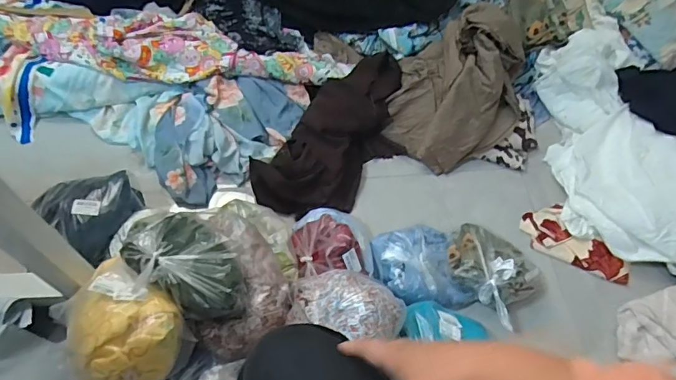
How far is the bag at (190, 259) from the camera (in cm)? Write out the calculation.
Edge pixels: (138, 220), (242, 313)
Actual size ≈ 24.2 cm
Size in pixels = √((242 − 138)² + (313 − 220)²) = 140 px
Focal length ≈ 480 px
Distance from the camera = focal length × actual size ÷ size in pixels = 480 × 24.2 ÷ 140 = 83.0 cm
